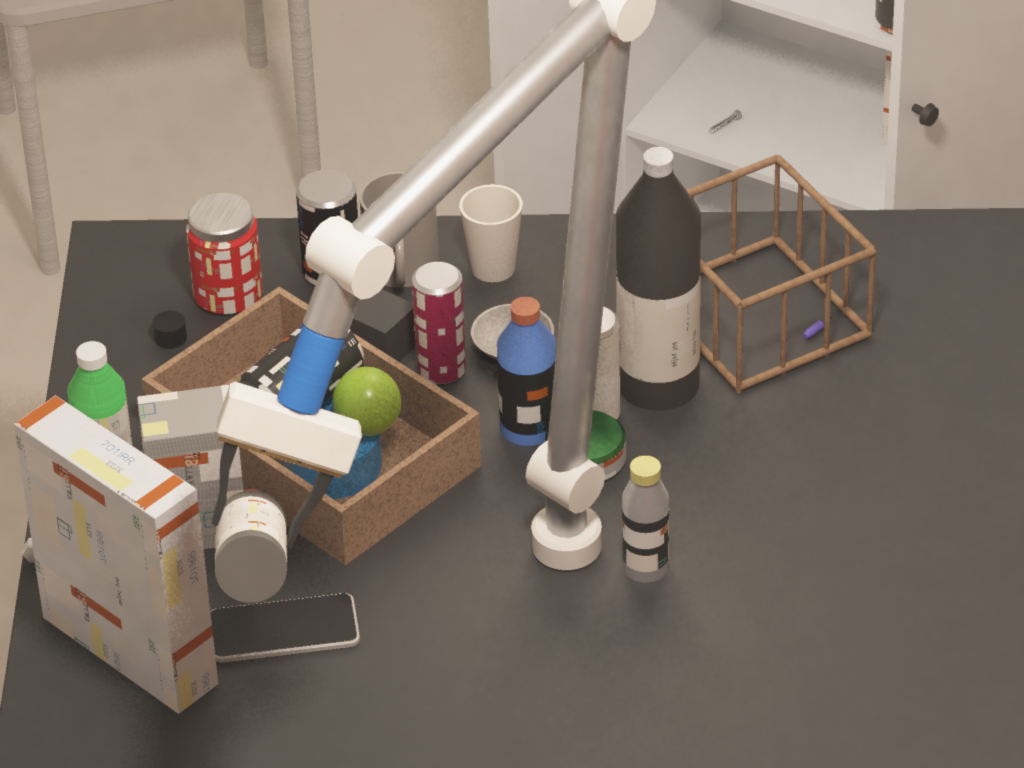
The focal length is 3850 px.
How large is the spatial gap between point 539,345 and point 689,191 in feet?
0.99

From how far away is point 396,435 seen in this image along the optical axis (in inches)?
160.37

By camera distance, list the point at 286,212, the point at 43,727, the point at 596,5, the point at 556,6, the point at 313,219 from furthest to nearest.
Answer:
the point at 286,212, the point at 556,6, the point at 313,219, the point at 43,727, the point at 596,5

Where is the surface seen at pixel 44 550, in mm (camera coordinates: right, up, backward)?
(-462, -165, -3807)

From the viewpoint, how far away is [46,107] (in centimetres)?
567.4

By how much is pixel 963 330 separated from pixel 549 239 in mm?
478

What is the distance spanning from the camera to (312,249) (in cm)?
342.6

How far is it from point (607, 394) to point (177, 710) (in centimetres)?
58.9

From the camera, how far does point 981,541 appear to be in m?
3.94

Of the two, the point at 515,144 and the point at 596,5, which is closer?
the point at 596,5

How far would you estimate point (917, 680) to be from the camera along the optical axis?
3795mm

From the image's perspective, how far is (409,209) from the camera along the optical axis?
3439 mm

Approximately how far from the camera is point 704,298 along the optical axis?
13.876 feet

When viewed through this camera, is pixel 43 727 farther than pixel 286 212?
No

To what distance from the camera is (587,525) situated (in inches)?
154.29

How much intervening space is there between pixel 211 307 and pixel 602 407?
18.46 inches

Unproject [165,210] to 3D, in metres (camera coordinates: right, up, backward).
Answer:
(-0.494, 0.247, -5.489)

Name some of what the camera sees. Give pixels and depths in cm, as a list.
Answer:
- bottle [251,547]: 342.5 cm
- phone [284,627]: 386.0 cm
